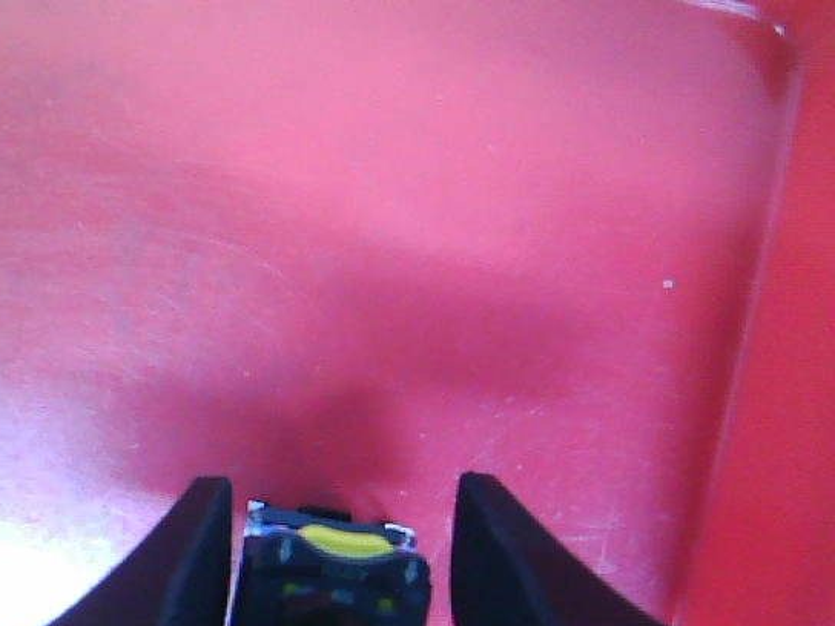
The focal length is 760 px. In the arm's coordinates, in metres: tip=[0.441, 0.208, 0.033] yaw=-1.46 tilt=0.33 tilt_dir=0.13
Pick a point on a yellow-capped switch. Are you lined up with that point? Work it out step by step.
Yellow-capped switch: at (333, 612)
Where the gripper would land: (342, 535)
Gap right in the picture: about -0.002 m
Gap up in the picture: about -0.007 m
Picture right, in the arm's axes = (cos(yaw), sin(yaw)) = (cos(-1.46), sin(-1.46)) = (0.111, -0.994)
Picture up, in the arm's axes = (-sin(yaw), cos(yaw)) = (0.994, 0.111)
Move = gap right * picture right + gap up * picture up = -0.002 * (0.111, -0.994) + (-0.007) * (0.994, 0.111) = (-0.007, 0.001) m
New position = tip + move = (0.441, 0.208) + (-0.007, 0.001) = (0.434, 0.209) m
Length of the move = sqrt((-0.007)^2 + 0.001^2) = 0.007 m
Lined up (within 0.02 m)? 0.007 < 0.02, so yes
